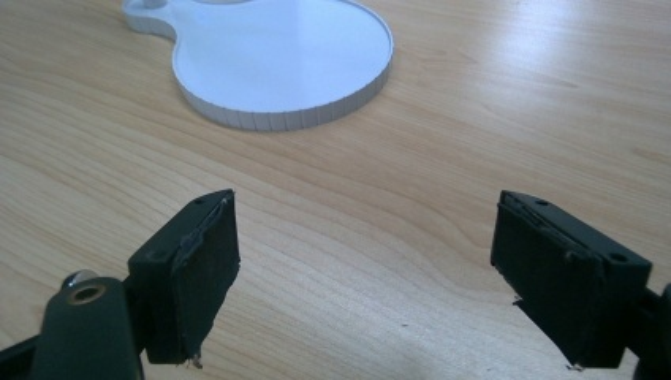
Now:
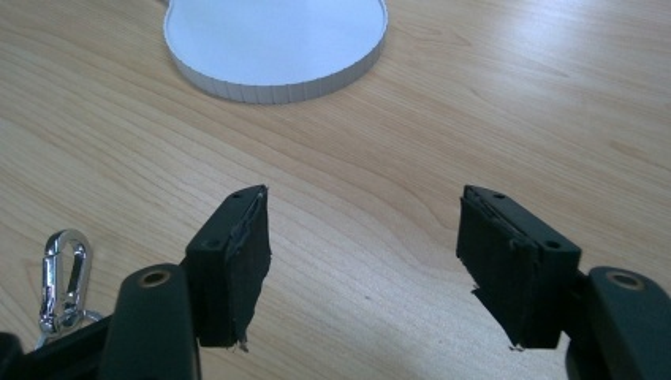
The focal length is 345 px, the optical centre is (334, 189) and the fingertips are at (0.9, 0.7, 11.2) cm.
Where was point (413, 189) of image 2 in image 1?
[438, 207]
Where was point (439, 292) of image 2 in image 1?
[478, 314]
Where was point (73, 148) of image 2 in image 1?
[84, 186]
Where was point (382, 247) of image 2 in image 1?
[413, 271]
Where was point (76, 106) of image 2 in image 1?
[87, 144]
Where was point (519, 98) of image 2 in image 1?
[533, 111]
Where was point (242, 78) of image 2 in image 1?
[253, 106]
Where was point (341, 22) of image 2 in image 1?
[347, 48]
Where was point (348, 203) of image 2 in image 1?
[373, 226]
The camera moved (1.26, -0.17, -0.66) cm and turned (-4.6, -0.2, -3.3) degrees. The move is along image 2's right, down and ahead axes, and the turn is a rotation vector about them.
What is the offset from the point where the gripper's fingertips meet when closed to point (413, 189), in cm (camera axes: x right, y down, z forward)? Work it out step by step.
Same point in image 1: (438, 207)
Lens distortion: small
Without the rotation = (438, 207) rotated by (4.6, 0.2, 3.3) degrees = (439, 185)
Shift in x = 439 - 413 = 26 px
Pixels from centre = 439 - 334 = 105 px
Depth = (focal length * move right - pixels from centre * move ahead) / shift = (345 * 1.26 - 105 * (-0.66)) / 26 = (434.7 - (-69.3)) / 26 = 504 / 26 = 19.4 cm
Right of the camera = (x - centre x) * depth / focal length = (413 - 334) * 19.4 / 345 = 4.4 cm
Down from the camera = (y - centre y) * depth / focal length = (189 - 189) * 19.4 / 345 = 0.0 cm
Offset = (right, down, depth) - fingertips = (4.4, 0.0, 19.4) - (0.9, 0.7, 11.2) = (3.5, -0.7, 8.2) cm
Between the fingers? no
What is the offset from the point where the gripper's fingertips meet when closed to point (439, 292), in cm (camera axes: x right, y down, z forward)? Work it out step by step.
Same point in image 1: (478, 314)
Lens distortion: small
Without the rotation = (478, 314) rotated by (4.6, 0.2, 3.3) degrees = (469, 291)
Shift in x = 469 - 439 = 30 px
Pixels from centre = 469 - 334 = 135 px
Depth = (focal length * move right - pixels from centre * move ahead) / shift = (345 * 1.26 - 135 * (-0.66)) / 30 = (434.7 - (-89.1)) / 30 = 523.8 / 30 = 17.5 cm
Right of the camera = (x - centre x) * depth / focal length = (439 - 334) * 17.5 / 345 = 5.3 cm
Down from the camera = (y - centre y) * depth / focal length = (292 - 189) * 17.5 / 345 = 5.2 cm
Offset = (right, down, depth) - fingertips = (5.3, 5.2, 17.5) - (0.9, 0.7, 11.2) = (4.4, 4.5, 6.3) cm
Between the fingers? no
